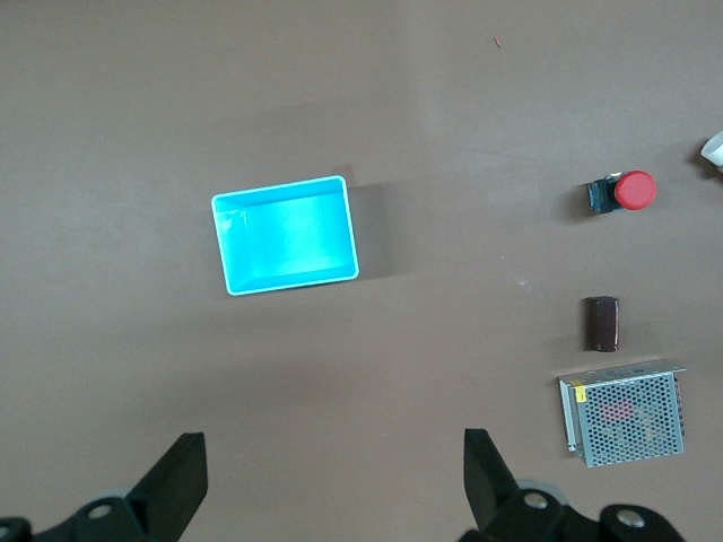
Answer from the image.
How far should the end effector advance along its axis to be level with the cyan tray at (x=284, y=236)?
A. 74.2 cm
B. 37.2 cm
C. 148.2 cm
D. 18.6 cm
B
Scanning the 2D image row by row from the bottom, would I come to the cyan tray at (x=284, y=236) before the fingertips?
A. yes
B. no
B
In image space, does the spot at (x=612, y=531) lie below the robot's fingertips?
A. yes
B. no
A
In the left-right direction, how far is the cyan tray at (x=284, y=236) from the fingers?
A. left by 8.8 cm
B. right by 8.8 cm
A
